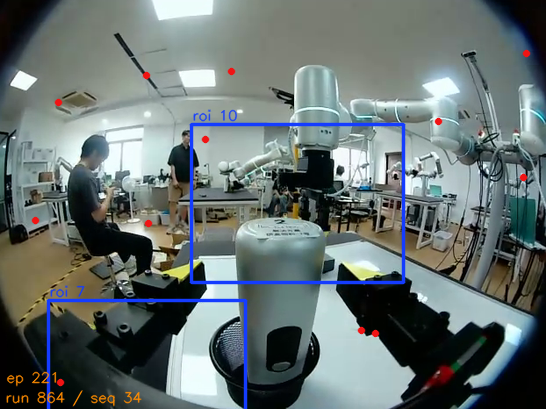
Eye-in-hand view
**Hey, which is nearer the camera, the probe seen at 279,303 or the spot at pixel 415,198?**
The probe seen at 279,303.

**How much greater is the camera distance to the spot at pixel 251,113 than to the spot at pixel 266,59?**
Roughly 2.24 meters.

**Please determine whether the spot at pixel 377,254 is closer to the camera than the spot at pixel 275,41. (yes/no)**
Yes.

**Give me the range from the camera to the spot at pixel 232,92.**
Roughly 3.13 meters.

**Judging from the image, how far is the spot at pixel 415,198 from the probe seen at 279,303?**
Roughly 3.31 meters.

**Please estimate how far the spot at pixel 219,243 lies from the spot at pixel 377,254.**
Roughly 0.51 meters.

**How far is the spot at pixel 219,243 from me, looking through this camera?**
Roughly 0.59 meters.

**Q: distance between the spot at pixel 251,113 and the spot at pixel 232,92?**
Roughly 1.15 meters.

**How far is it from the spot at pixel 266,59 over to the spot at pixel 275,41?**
Roughly 0.45 meters.

